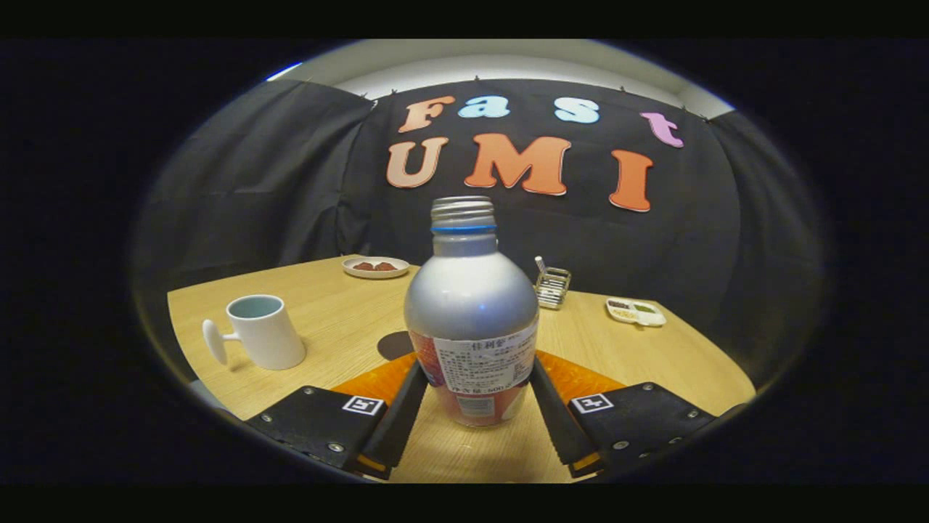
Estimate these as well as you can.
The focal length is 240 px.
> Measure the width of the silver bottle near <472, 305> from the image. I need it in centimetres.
Maybe 6.1 cm.
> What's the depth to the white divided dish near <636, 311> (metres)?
Close to 0.491 m.
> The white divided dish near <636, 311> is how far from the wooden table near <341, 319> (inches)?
They're about 26.0 in apart.
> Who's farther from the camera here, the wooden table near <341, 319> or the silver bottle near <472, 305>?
The wooden table is farther.
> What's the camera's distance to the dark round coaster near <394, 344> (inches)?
Depth: 12.9 in.
